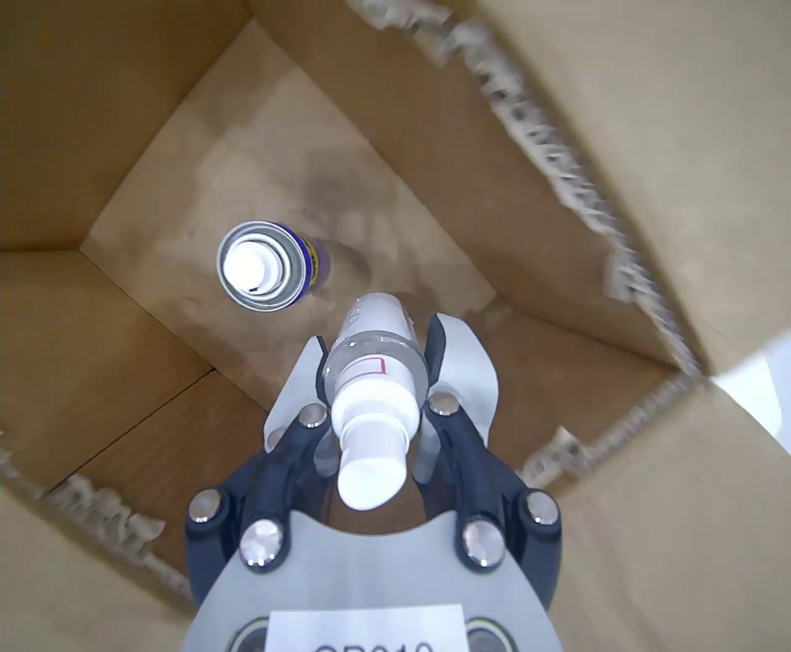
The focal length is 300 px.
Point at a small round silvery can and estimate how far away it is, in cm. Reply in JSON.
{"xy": [267, 265], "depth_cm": 14.2}
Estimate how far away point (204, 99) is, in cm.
21.2
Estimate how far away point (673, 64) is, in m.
0.07
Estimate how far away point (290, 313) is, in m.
0.25
